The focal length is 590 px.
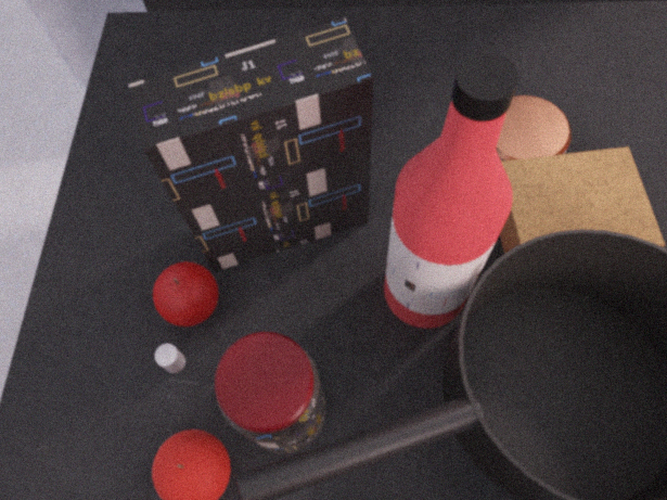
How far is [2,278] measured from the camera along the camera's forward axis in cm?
131.0

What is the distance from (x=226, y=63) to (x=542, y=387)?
37.6 cm

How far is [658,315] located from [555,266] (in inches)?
3.51

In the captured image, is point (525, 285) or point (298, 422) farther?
point (525, 285)

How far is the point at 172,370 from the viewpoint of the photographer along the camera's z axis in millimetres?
537

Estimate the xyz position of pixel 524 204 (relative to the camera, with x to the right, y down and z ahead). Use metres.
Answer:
(0.171, -0.041, 0.551)

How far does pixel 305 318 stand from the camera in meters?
0.56

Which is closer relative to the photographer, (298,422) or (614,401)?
(298,422)

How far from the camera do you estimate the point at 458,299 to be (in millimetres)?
500

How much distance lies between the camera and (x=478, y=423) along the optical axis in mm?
416

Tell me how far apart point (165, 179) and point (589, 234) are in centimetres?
32.2

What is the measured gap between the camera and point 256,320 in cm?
56.6

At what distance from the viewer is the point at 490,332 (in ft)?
1.80

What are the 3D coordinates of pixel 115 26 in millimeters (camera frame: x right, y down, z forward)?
(-277, -284, 732)

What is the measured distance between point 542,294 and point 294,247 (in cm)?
23.8

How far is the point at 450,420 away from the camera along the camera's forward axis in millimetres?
409

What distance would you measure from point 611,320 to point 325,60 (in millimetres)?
348

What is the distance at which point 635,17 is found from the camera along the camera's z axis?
27.48 inches

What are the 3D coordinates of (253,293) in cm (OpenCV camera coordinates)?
(-7.9, 4.3, 57.7)

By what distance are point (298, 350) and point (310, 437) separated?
11.0 cm
